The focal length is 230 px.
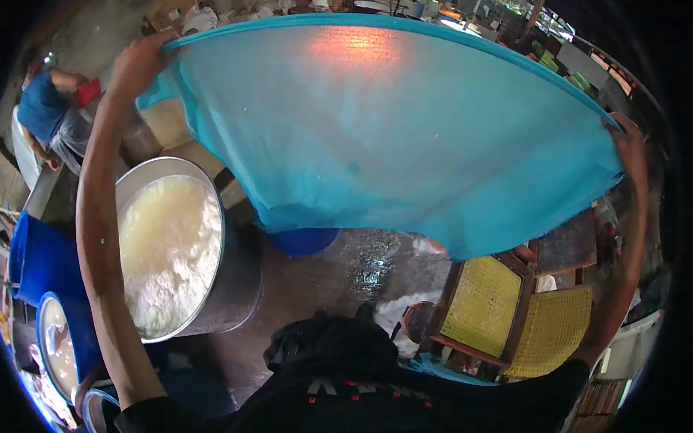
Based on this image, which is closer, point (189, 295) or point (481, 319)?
point (189, 295)

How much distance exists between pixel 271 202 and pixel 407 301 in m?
1.257

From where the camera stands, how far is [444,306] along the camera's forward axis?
77.5 centimetres

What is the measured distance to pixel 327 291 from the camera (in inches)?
55.99

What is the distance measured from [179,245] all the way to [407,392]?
93.6 centimetres

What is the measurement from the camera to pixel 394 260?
159.5 cm

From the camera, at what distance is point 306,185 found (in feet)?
1.825

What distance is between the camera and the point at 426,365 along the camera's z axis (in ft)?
2.104

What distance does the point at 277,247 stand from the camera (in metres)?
1.484

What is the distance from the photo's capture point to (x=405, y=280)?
1.567m

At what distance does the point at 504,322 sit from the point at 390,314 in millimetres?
794

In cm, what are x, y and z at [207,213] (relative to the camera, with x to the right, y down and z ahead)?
(-57.0, -1.0, 81.7)

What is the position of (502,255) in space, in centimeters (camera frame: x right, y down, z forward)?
(80.8, 19.7, 96.3)

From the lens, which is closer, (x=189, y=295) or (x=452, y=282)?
(x=189, y=295)

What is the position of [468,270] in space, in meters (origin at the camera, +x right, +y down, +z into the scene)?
(0.550, 0.238, 0.902)

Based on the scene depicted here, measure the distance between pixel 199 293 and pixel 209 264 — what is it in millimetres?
123

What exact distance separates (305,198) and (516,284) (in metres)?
1.119

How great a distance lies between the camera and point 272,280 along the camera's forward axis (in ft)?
4.602

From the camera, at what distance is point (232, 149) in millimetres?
447

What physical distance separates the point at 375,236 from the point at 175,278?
133.8 centimetres
